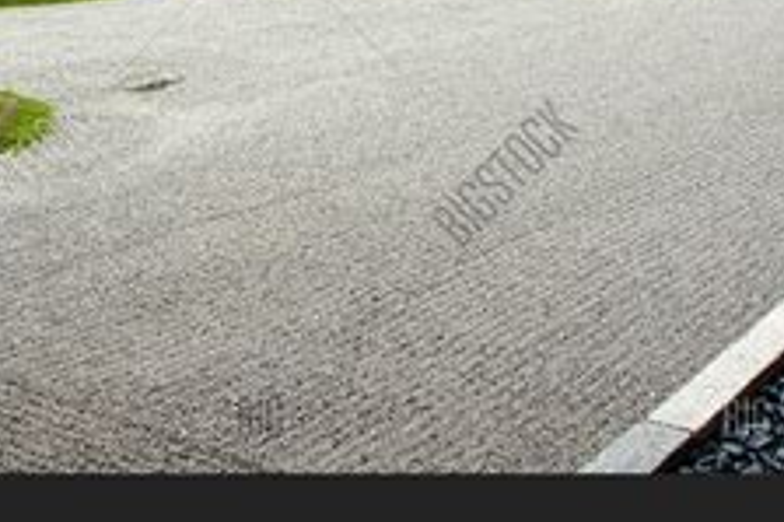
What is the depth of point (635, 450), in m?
3.455
